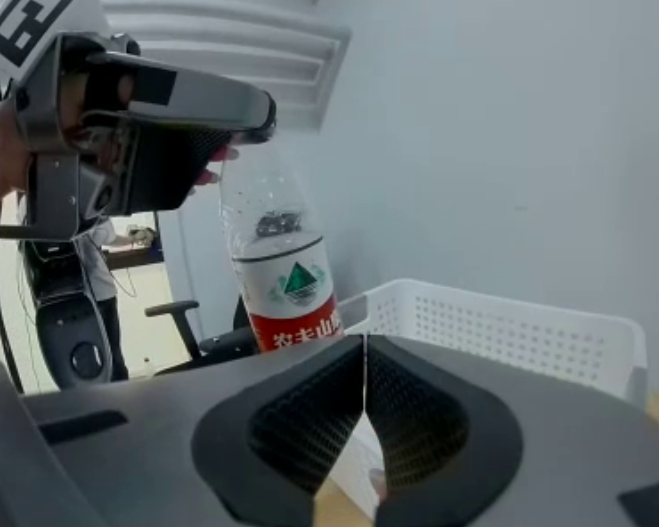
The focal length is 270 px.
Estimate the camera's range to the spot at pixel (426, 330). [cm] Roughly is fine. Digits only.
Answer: 44
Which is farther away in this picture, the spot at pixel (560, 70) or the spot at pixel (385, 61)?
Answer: spot at pixel (385, 61)
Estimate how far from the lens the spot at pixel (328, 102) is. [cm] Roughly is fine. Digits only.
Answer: 145
